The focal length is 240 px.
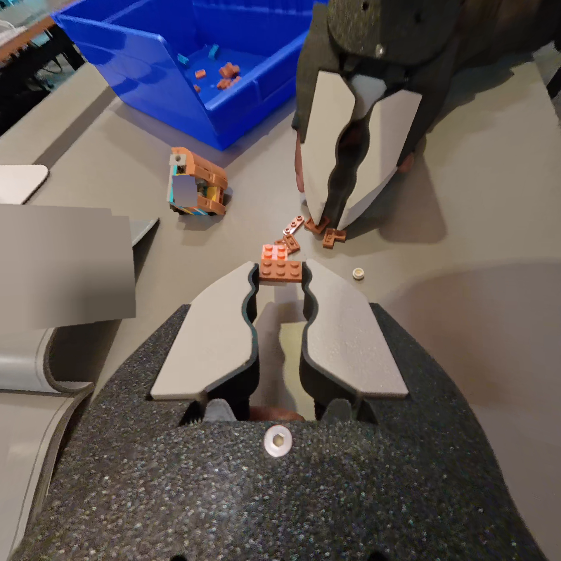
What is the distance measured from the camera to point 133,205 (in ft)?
0.84

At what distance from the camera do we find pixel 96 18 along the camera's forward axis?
32.1 centimetres

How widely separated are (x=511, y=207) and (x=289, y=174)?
0.597 ft

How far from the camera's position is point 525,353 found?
0.436ft

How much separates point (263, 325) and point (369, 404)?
0.11 m

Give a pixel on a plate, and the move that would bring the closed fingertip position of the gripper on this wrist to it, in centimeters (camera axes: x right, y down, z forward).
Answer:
(317, 226), offset (3.1, -3.6, 5.2)

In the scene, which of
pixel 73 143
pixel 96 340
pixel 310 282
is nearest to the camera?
pixel 310 282

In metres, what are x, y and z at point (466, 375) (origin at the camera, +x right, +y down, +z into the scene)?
(0.105, 0.053, 0.133)

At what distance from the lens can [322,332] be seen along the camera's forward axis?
3.20 inches

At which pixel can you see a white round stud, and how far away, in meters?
(358, 273), 0.172 meters

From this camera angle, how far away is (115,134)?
339mm

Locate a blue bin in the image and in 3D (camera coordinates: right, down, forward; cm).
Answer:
(145,69), at (-13.5, -21.1, 23.6)

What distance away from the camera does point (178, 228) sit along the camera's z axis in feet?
0.75

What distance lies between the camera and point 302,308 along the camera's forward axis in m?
0.17

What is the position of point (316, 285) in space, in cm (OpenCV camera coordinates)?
(1.6, 0.2, 10.5)

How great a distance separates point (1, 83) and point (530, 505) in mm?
2244

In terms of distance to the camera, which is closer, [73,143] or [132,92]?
[132,92]

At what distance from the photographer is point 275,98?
0.891 feet

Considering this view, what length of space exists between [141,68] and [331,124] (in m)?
0.23

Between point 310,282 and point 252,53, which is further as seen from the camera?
point 252,53
